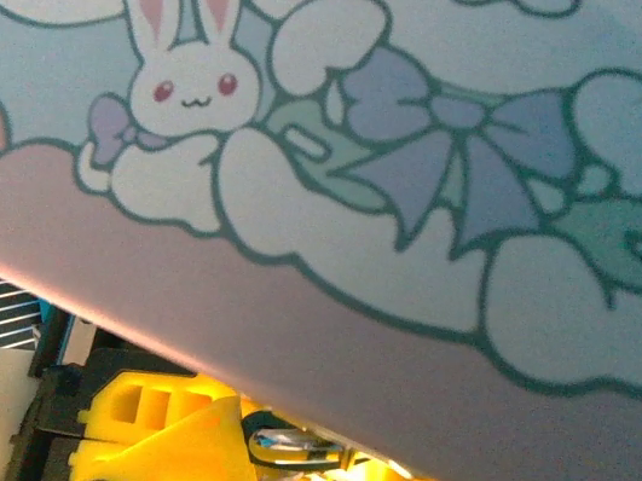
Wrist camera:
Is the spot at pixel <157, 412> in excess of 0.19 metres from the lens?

No

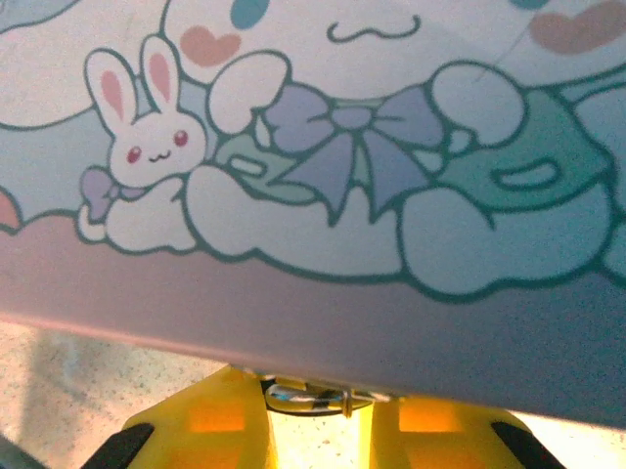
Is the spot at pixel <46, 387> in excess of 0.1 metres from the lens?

Yes

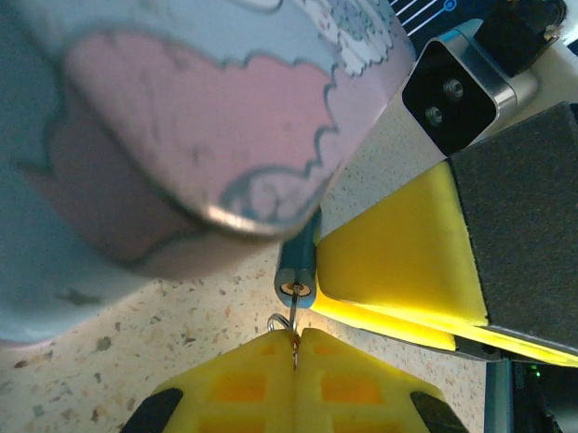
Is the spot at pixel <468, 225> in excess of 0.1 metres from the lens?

No

